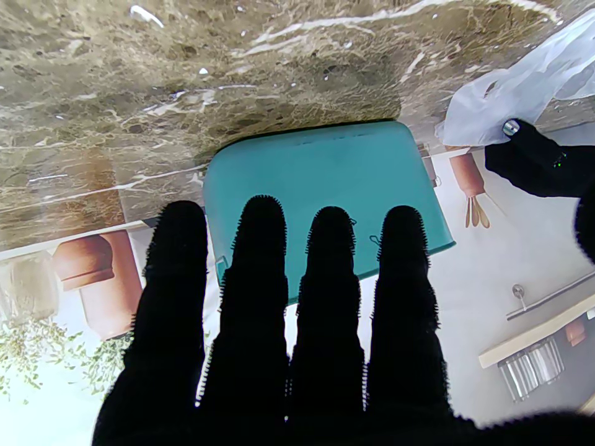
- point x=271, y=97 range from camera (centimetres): 24.9
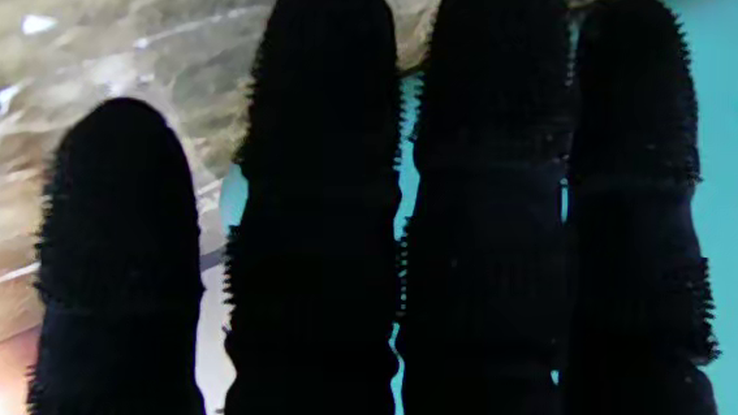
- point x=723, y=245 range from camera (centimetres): 22.2
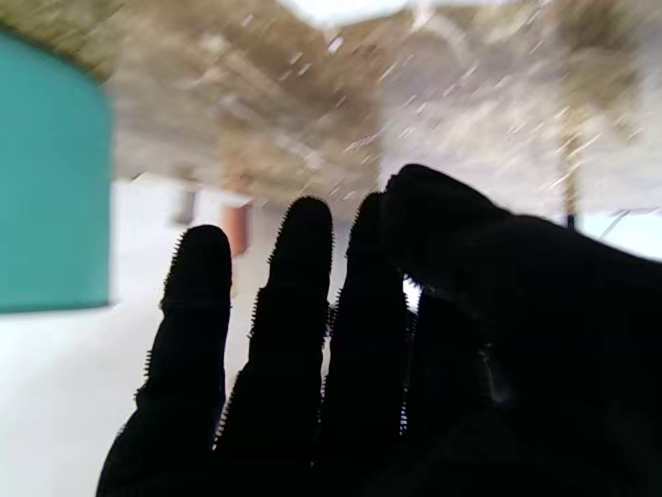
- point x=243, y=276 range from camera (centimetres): 75.1
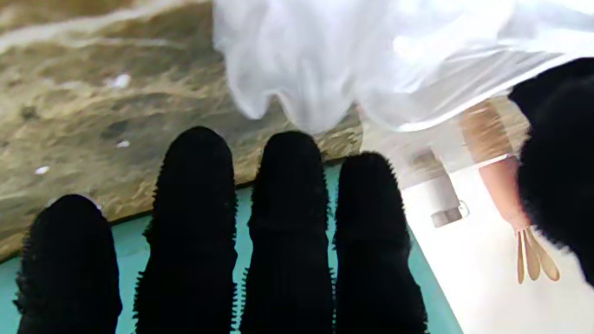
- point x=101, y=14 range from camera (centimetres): 9.3
